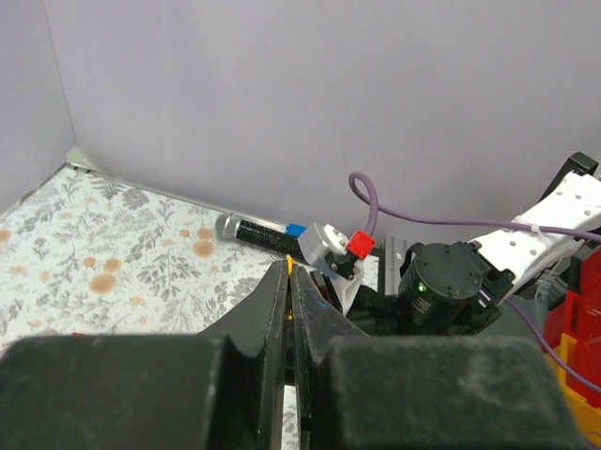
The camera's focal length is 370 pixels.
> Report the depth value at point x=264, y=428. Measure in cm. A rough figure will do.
6 centimeters
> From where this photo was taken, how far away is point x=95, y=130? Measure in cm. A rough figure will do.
80 centimeters
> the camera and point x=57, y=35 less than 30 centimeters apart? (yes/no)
no
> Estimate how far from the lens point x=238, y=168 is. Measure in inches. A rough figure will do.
30 inches
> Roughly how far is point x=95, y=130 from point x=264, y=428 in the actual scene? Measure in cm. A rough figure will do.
88 centimeters
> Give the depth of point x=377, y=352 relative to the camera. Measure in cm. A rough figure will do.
3 centimeters
